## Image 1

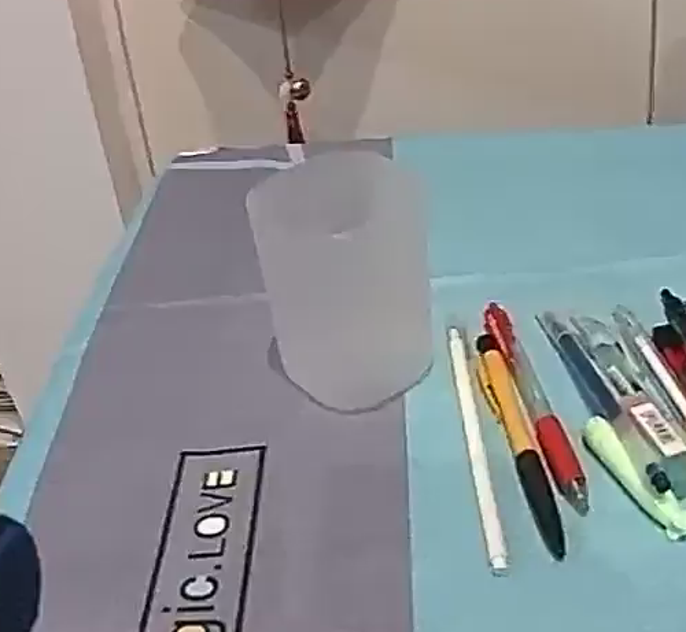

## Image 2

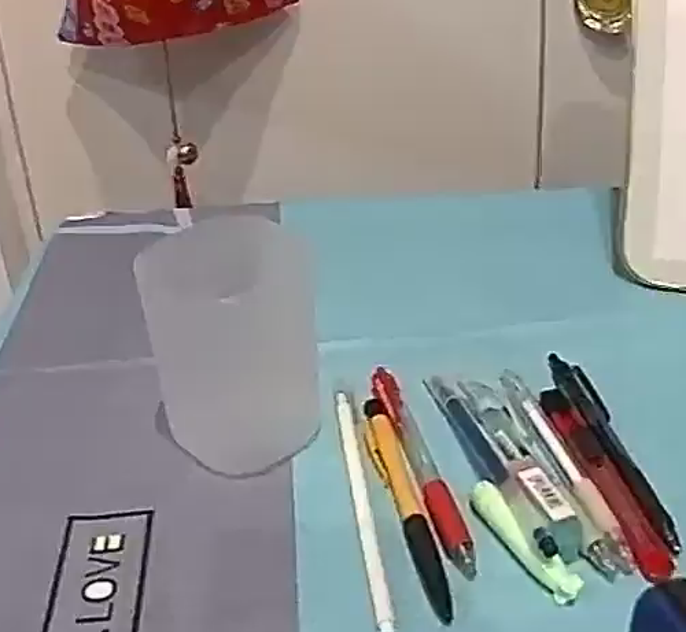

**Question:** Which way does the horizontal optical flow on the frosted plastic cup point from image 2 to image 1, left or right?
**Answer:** right

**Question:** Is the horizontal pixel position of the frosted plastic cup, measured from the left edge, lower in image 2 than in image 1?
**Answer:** yes

